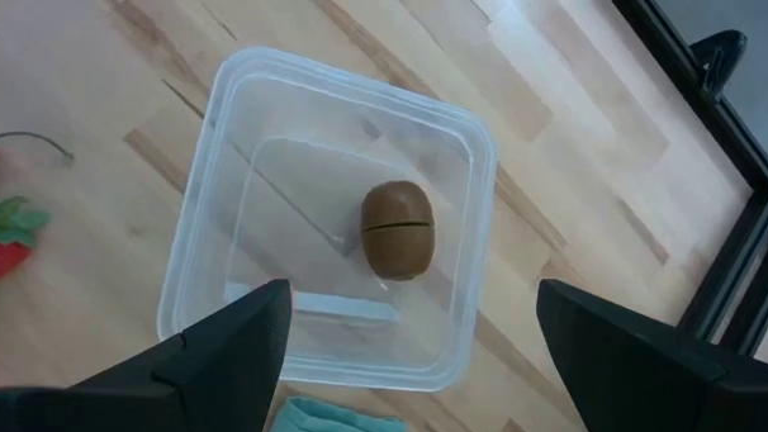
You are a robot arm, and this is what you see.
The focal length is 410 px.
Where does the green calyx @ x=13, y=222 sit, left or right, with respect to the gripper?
Looks like left.
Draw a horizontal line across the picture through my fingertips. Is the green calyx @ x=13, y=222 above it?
Yes.
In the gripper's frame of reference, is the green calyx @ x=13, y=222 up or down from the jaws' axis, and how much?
It's 2.1 cm down.
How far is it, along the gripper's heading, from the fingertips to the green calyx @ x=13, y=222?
It's 11.8 cm.
